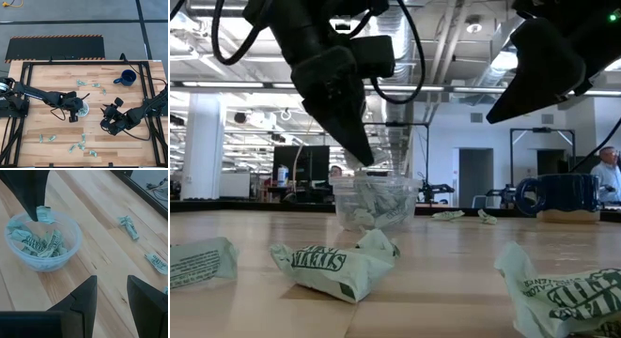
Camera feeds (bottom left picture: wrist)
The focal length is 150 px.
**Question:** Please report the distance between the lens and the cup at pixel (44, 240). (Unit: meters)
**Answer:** ~0.247 meters

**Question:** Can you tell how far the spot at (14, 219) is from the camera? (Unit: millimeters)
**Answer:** ~231 millimeters

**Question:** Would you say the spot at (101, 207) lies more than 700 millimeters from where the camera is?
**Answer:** nope

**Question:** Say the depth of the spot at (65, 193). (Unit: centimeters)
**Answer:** ~40.4 centimeters

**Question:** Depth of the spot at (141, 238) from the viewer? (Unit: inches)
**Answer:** ~14.0 inches

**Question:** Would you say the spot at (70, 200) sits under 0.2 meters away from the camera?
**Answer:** nope

